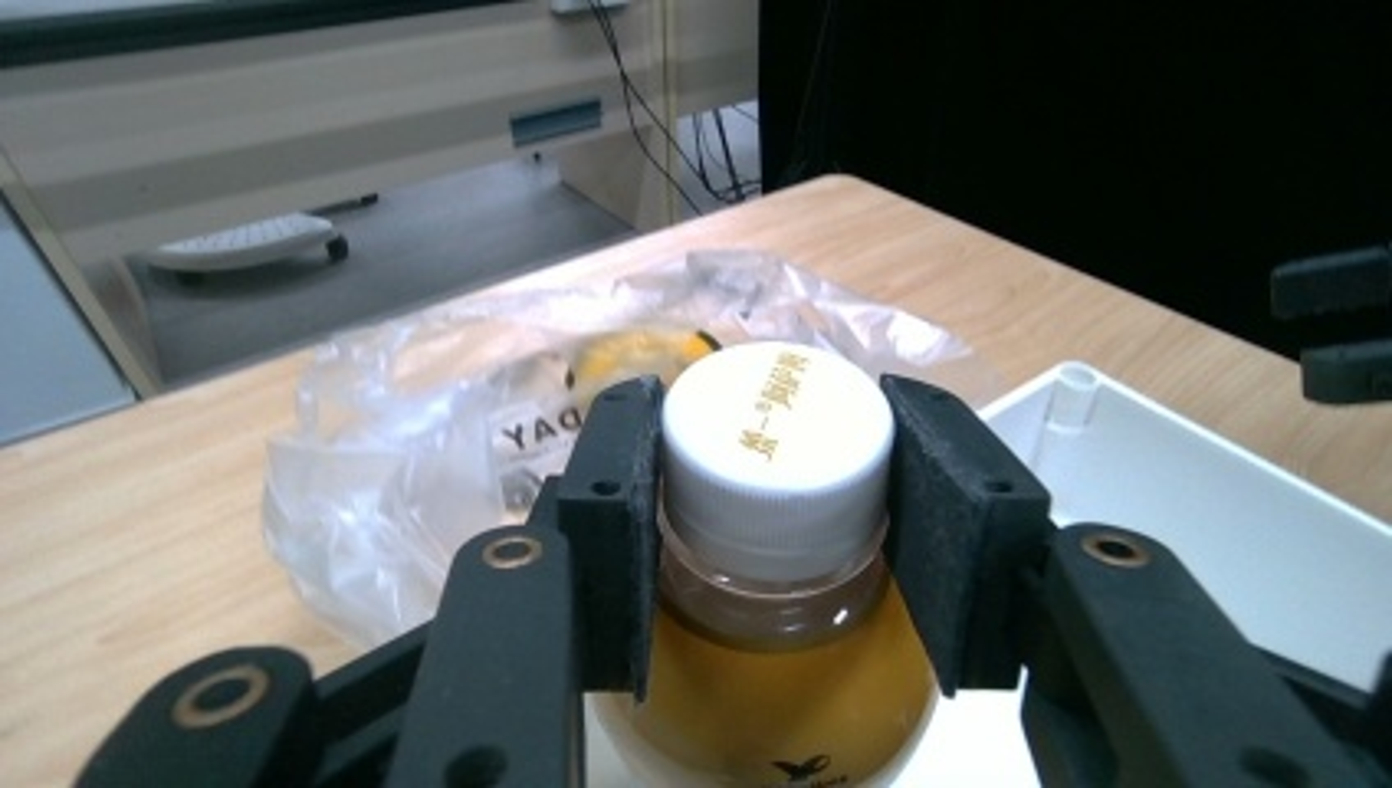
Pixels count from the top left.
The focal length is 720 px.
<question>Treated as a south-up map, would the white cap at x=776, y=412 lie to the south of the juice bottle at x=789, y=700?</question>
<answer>yes</answer>
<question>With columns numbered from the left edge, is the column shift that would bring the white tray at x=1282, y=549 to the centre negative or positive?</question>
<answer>negative</answer>
